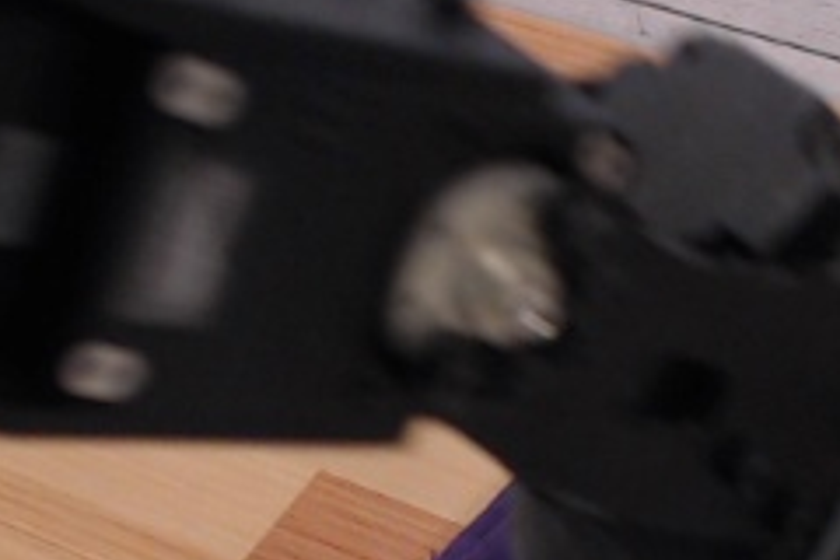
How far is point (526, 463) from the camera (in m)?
0.180
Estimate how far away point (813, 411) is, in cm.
20.1
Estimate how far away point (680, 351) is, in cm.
18.4
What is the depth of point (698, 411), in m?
0.204
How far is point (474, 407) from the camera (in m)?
0.172
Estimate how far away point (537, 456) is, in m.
0.180
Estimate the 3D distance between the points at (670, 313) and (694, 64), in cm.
4.3
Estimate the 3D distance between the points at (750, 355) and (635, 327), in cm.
1.6
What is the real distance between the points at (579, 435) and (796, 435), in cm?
2.8
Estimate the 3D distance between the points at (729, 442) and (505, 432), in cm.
2.8
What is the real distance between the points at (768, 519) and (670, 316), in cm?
3.4
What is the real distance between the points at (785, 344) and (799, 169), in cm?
1.9
